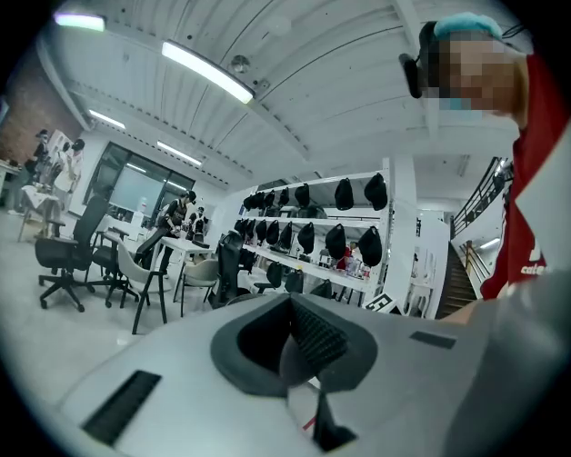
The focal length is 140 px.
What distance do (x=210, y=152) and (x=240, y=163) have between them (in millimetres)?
789

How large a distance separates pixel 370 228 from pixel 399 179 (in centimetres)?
91.2

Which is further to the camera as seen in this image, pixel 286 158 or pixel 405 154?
pixel 286 158

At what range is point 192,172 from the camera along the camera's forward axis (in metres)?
3.869

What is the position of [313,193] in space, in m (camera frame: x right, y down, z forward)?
(0.329, -0.422, 1.581)

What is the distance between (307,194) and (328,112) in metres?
1.224

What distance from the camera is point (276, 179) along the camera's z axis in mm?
3341

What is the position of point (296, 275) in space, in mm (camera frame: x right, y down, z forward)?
(92, 386, 1081)

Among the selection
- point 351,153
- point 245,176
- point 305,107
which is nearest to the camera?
point 305,107

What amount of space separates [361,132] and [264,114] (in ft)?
4.516

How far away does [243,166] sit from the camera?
3.367 m

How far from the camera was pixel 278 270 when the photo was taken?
1243mm

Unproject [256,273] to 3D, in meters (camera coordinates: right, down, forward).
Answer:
(-0.358, 0.569, 1.649)

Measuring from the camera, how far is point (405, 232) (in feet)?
3.410

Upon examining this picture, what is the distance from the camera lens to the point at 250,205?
201.7cm

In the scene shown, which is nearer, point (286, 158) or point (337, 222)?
point (337, 222)

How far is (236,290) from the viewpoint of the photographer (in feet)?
3.832

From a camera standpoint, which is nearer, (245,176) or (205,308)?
(205,308)

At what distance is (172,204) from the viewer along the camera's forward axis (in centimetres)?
193.7

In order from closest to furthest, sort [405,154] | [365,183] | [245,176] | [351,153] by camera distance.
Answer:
[365,183]
[405,154]
[351,153]
[245,176]

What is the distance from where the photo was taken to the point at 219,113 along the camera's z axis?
1.738 meters

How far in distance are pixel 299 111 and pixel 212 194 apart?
3.915 metres

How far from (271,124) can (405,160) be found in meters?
1.791
